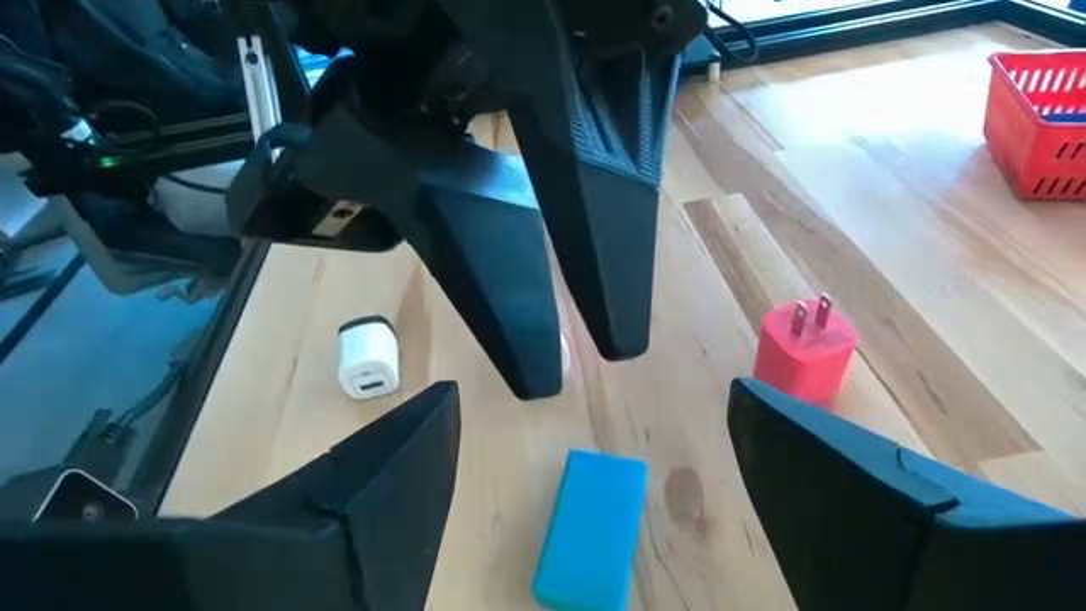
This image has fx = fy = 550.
If pixels are streamed from the bottom row upward, does the blue block @ 589,543 arrive after the red adapter @ 805,347?
Answer: no
Would a line sliding down from the top of the photo reach the white adapter @ 367,340 before the blue block @ 589,543?
Answer: yes
Scanning this image right to left, as in Arabic, would you reach the red adapter @ 805,347 after or before the centre?
Answer: before
To shift a zoomed-in viewing window from the white adapter @ 367,340 over to the red adapter @ 805,347, would the window move right or left?
Answer: right
Sliding the white adapter @ 367,340 away from the blue block @ 589,543? Push it right or left, as the camera sees it?
Answer: left
